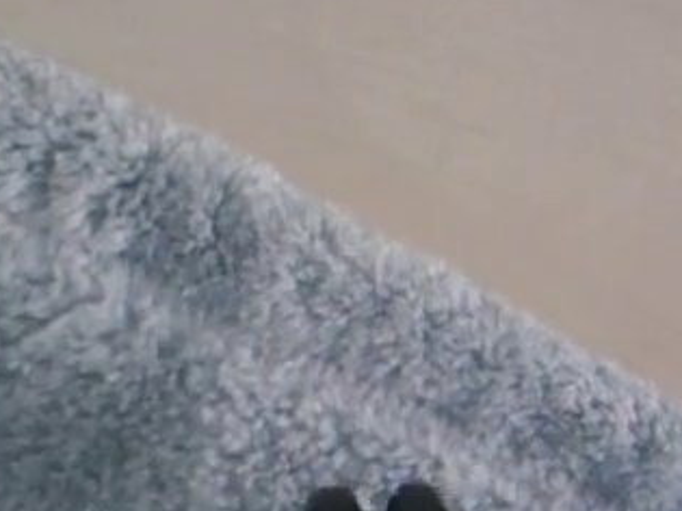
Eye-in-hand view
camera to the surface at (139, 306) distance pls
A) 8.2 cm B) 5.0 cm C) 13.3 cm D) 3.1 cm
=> C) 13.3 cm
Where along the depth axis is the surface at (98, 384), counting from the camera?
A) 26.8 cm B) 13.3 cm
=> B) 13.3 cm
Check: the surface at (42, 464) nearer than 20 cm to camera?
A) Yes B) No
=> A) Yes
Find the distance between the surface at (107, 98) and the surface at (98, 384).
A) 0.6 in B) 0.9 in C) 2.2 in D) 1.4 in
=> D) 1.4 in
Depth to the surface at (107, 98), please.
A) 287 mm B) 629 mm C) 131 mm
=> C) 131 mm
